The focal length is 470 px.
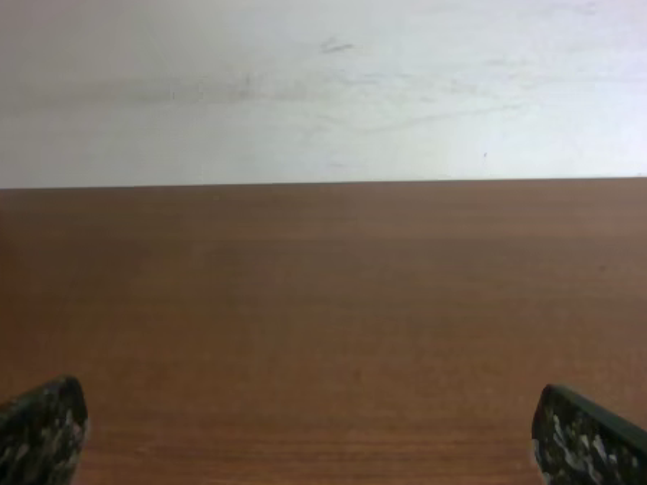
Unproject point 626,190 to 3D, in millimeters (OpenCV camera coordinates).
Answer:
(363, -62, 559)

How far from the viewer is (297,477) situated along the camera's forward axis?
0.882 feet

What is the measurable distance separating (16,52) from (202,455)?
56.6 centimetres

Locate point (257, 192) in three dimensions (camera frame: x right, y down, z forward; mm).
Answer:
(-87, -66, 617)

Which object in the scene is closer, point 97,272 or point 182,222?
point 97,272

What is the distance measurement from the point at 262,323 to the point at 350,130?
0.997 feet

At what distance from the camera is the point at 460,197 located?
0.570 m

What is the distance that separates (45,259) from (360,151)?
38.9 centimetres

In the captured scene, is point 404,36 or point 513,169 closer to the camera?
point 404,36

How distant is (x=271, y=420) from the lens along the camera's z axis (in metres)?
0.304

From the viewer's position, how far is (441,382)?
32.4cm

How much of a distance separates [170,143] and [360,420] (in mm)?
465

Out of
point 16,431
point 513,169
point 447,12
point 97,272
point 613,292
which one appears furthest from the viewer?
point 513,169

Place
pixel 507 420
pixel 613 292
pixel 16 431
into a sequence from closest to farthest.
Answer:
1. pixel 16 431
2. pixel 507 420
3. pixel 613 292

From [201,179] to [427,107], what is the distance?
0.314 meters

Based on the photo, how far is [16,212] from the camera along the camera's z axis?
0.608 meters

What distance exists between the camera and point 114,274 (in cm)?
46.7

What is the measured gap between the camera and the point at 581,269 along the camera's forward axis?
0.429 meters

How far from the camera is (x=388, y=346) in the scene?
1.172 feet

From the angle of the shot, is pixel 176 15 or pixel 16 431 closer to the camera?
pixel 16 431

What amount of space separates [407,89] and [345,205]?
0.157 m

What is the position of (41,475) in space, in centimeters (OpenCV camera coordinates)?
(-4.9, 4.1, 8.0)

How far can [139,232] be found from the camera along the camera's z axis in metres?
0.540
